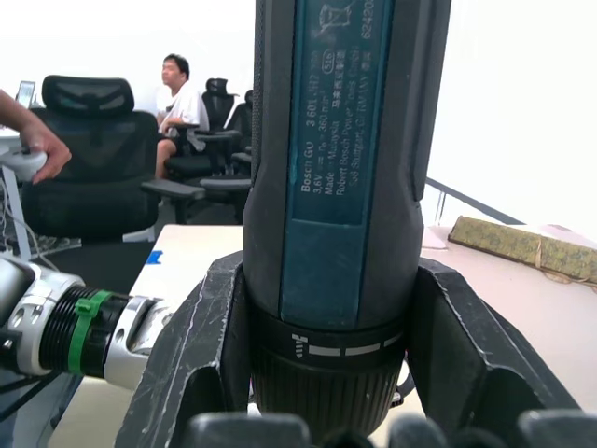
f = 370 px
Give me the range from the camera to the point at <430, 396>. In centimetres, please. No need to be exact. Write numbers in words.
Seven centimetres.
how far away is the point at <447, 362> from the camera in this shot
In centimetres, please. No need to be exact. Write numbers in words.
Six centimetres.
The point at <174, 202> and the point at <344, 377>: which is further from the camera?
The point at <174, 202>.
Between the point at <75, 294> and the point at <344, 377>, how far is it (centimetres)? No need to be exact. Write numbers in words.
Twenty-two centimetres.
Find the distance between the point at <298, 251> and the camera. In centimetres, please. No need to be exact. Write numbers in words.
Seven centimetres.
